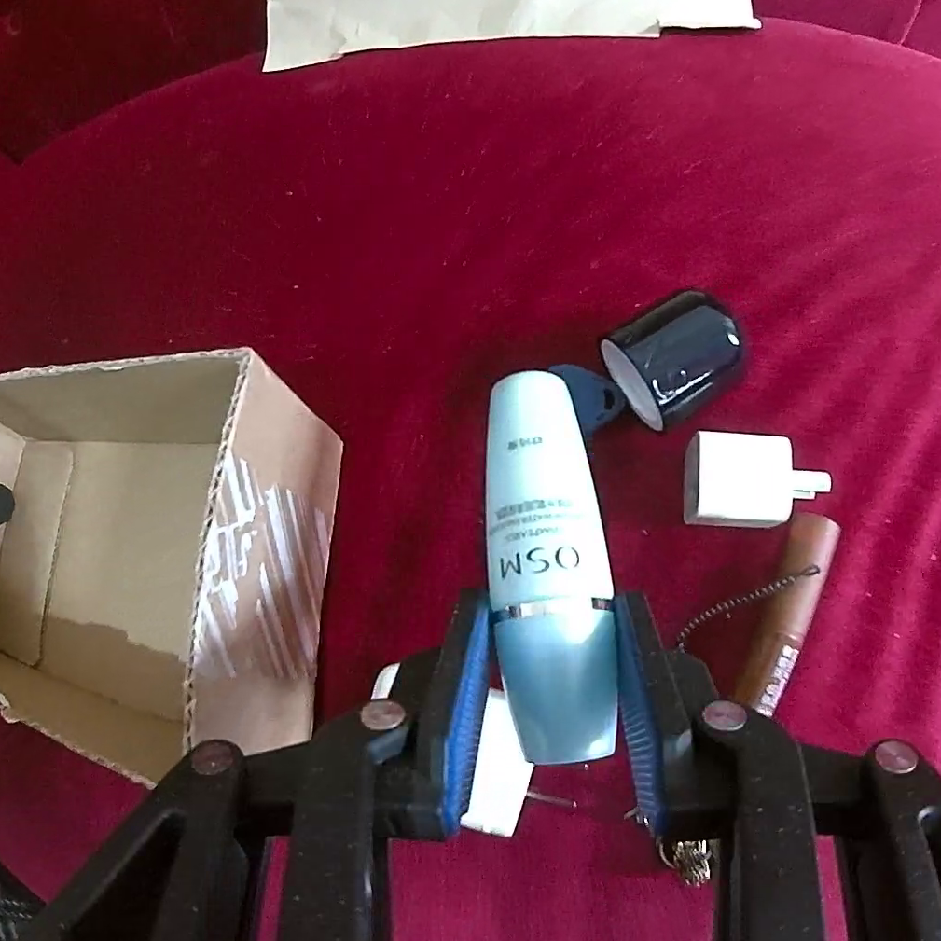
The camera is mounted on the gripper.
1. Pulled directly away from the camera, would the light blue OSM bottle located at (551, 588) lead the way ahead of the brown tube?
No
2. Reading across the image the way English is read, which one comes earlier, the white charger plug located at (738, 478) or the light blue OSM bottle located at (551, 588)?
The light blue OSM bottle
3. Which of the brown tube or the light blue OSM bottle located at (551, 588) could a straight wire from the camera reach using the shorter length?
The light blue OSM bottle
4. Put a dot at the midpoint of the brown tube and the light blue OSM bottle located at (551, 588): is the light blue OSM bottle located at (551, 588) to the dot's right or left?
Left
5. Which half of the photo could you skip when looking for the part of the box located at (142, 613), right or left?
Right
